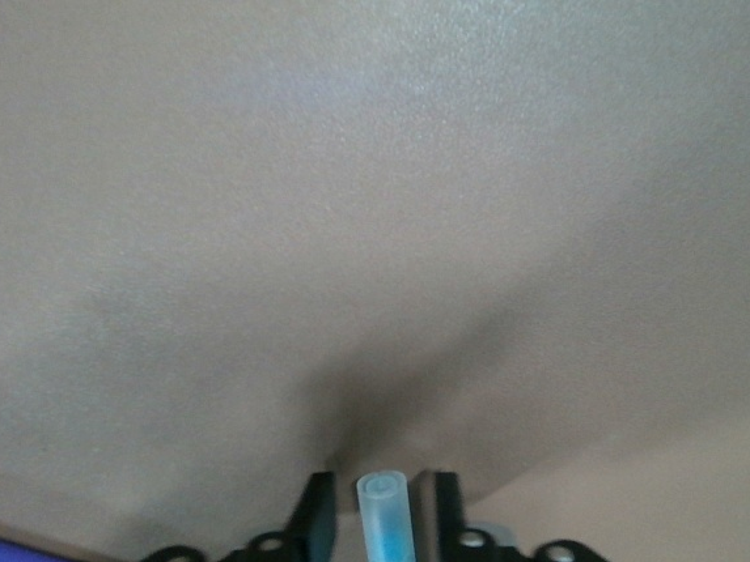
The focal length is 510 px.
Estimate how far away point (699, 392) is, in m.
0.162
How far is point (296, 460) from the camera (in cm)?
15.7
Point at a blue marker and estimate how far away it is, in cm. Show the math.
Position in the image: (381, 490)
Edges: (367, 553), (413, 547)
Size in the image = sqrt((413 - 367)**2 + (553 - 547)**2) = 46 px
Real size ~ 1.4 cm
Depth = focal length * real size / size in the image = 510 * 1.4 / 46 = 15.5 cm
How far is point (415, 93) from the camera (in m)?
0.135
